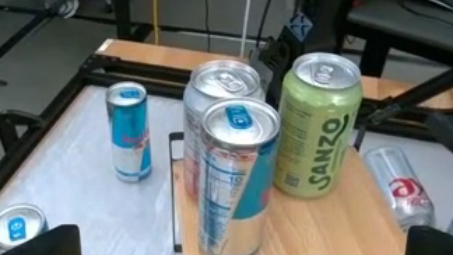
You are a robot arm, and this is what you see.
If a sheet slid horizontally across the camera's lens and covered the silver can located at (18, 223) before the tall silver-and-blue can located at (127, 95), which side did it come in from, right or left? Left.
If you had to point to where the silver can located at (18, 223) is, would you point left or right of centre? Left.
If you index the photo as a matrix with rows counted from the top, does the silver can located at (18, 223) sit in a later row than the tall silver-and-blue can located at (127, 95)? Yes.
Suppose someone at the camera is told the green can located at (323, 81) is rightward of the tall silver-and-blue can located at (127, 95). Were they told the truth? Yes.
